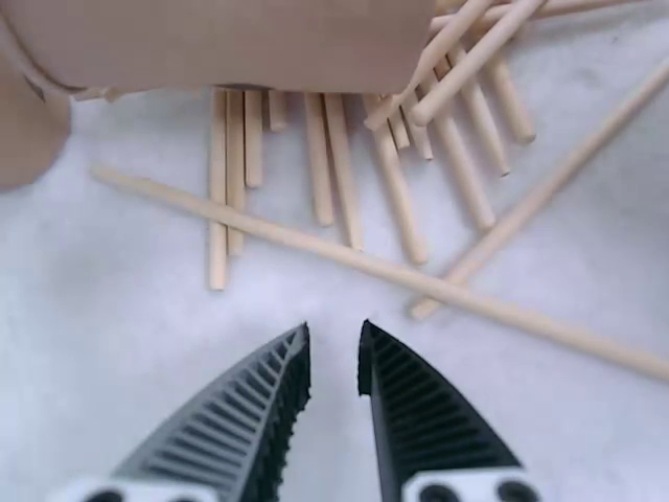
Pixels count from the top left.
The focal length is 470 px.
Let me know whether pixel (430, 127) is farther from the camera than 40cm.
no

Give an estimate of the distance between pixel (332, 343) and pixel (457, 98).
~10.2cm

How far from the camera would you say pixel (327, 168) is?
Approximately 18.0cm.

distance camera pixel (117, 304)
Estimated at 18.4cm.

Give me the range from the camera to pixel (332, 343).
It's roughly 17.4cm from the lens.

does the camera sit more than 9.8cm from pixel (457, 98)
yes

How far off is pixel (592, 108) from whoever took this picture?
Looks like 17.1cm.

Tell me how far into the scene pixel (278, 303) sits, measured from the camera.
Close to 17.8cm.

